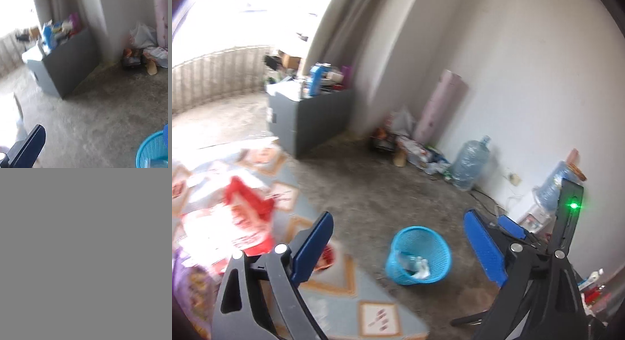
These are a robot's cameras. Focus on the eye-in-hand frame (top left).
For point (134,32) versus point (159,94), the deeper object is point (134,32).
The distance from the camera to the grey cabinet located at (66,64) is 3.8 ft.
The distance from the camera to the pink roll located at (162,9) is 3.4 ft.
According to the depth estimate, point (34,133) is 0.3 ft from the camera.
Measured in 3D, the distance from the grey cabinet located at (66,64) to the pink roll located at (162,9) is 3.2 ft.
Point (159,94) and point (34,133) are 3.3 ft apart.
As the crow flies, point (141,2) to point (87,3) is 1.9 ft.
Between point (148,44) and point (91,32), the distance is 1.9 ft.
